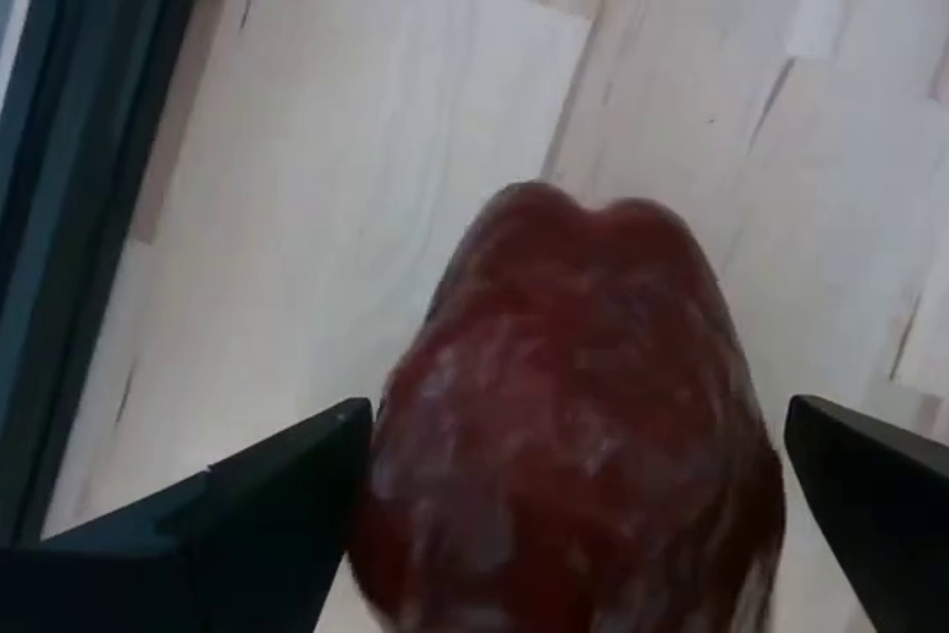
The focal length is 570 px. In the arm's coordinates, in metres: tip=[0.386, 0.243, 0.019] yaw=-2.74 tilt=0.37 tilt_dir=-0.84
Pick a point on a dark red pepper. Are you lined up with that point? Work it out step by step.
Dark red pepper: at (570, 422)
Where the gripper would land: (590, 421)
Gap right in the picture ≈ -0.001 m
Gap up in the picture ≈ 0.007 m
Picture right, in the arm's axes = (cos(yaw), sin(yaw)) = (cos(-2.74), sin(-2.74)) = (-0.920, -0.391)
Picture up, in the arm's axes = (-sin(yaw), cos(yaw)) = (0.391, -0.920)
Move = gap right × picture right + gap up × picture up = -0.001 × (-0.920, -0.391) + 0.007 × (0.391, -0.920) = (0.004, -0.006) m
Target = tip + move = (0.386, 0.243) + (0.004, -0.006) = (0.390, 0.237) m
Distance to move = √(0.004² + (-0.006)²) = 0.007 m
Lined up (within 0.02 m)? 0.007 < 0.02, so yes
